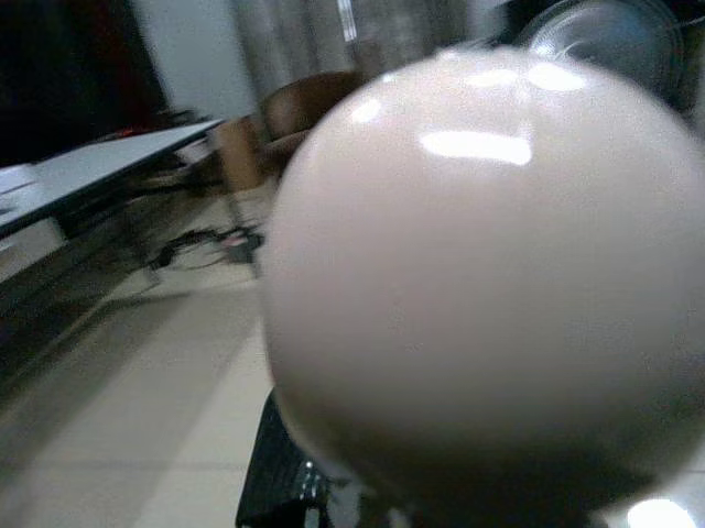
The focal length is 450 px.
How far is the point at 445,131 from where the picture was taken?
0.063 m

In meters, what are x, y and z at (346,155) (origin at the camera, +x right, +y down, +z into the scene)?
(-0.001, -0.017, 0.068)

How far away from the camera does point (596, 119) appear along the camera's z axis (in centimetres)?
6.4

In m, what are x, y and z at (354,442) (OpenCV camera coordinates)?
(0.000, 0.028, 0.071)

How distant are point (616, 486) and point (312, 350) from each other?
2.07 inches

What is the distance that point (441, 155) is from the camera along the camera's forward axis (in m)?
0.061

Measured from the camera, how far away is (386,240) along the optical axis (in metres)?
0.061

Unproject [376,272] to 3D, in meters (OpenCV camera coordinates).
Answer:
(0.003, 0.001, 0.061)

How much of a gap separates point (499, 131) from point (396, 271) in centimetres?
2.5

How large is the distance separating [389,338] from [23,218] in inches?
43.95

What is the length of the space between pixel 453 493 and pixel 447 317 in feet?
0.103

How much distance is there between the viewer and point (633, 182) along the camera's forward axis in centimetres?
6.0

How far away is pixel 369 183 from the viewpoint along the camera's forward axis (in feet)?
0.209

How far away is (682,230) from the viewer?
61mm

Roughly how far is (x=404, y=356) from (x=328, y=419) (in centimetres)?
2.0

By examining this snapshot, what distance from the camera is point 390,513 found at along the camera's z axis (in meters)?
0.087

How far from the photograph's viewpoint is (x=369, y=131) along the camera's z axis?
0.068 m

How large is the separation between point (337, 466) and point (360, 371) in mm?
25
